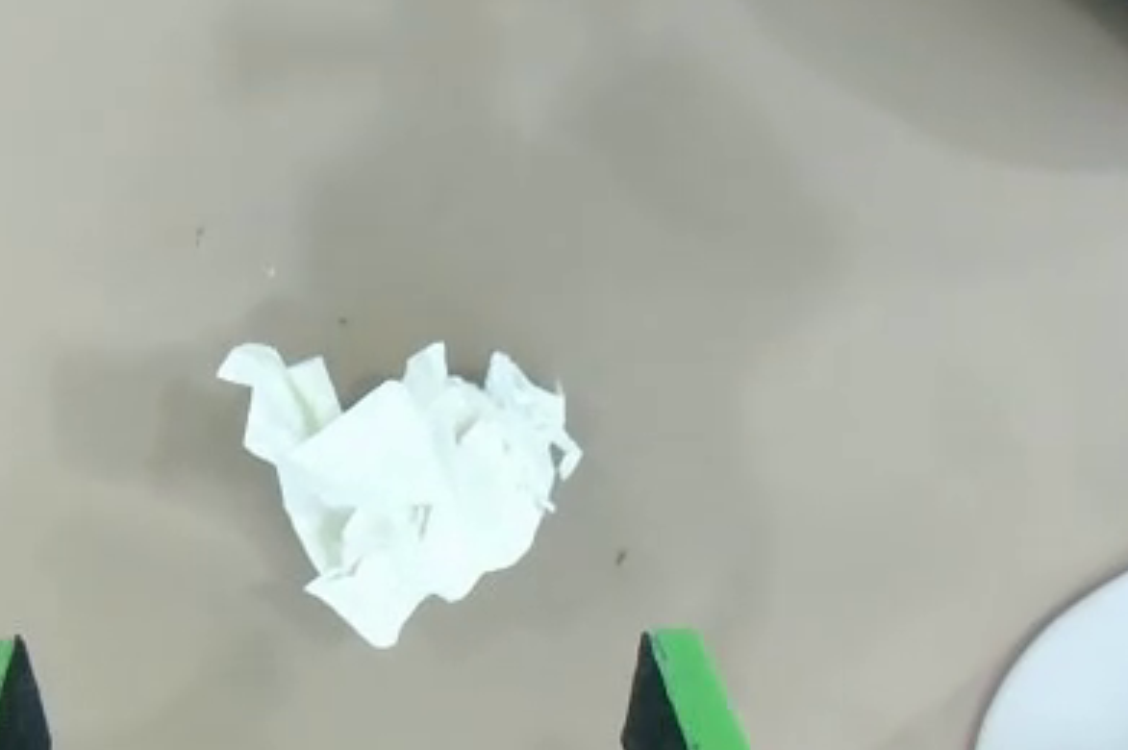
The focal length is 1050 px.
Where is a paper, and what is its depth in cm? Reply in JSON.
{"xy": [416, 488], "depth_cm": 22.1}
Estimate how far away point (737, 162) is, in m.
0.221
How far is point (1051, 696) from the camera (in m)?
0.240
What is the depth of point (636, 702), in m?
0.134
